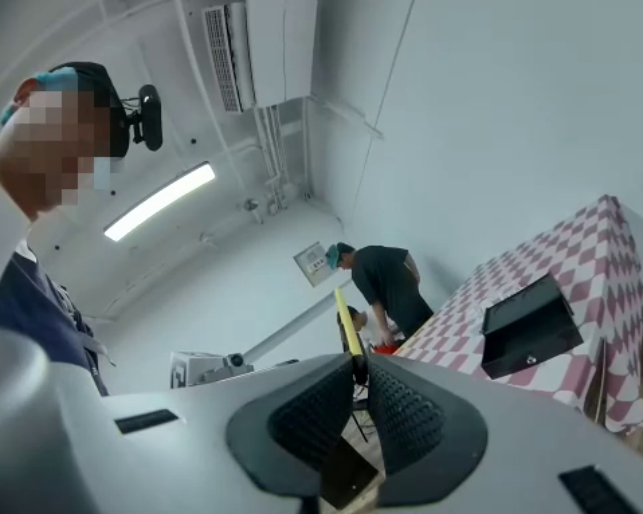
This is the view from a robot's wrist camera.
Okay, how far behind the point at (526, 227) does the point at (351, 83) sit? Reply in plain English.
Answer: Just about 21.7 inches.
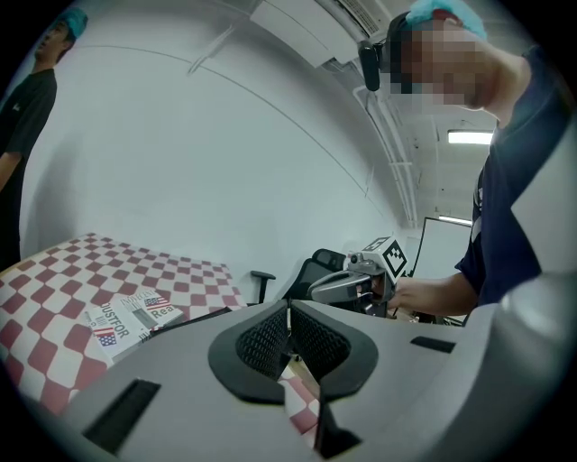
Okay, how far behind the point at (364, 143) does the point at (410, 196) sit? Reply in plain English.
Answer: Just about 20.8 inches.
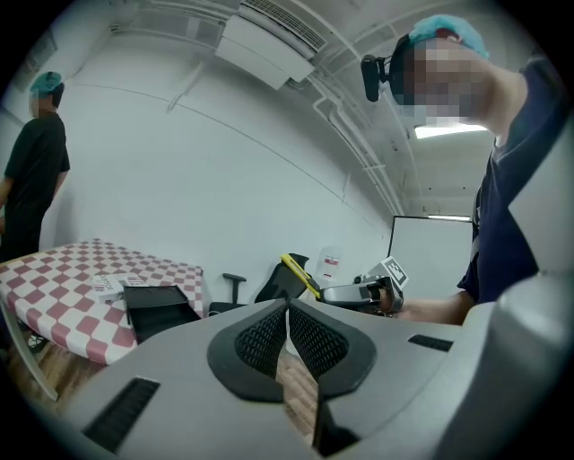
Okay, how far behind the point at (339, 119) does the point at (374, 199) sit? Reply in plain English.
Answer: Just about 60.0 inches.
